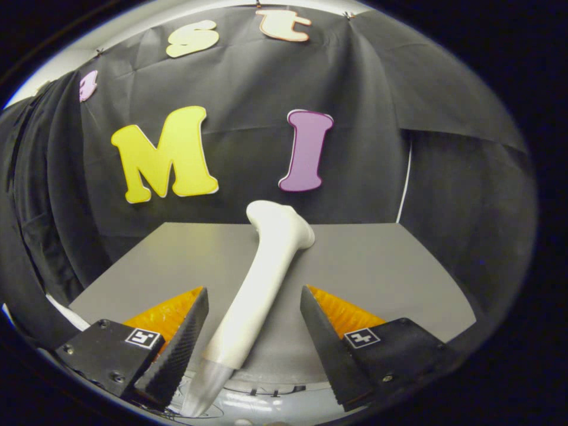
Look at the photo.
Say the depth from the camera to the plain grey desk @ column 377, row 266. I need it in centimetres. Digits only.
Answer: 23.0
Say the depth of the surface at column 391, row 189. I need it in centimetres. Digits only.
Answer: 55.0
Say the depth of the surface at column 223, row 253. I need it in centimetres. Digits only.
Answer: 26.1
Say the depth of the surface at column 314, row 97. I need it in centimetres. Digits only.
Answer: 44.3
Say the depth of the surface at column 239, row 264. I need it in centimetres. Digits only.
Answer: 23.9
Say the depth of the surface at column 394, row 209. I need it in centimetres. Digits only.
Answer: 58.0
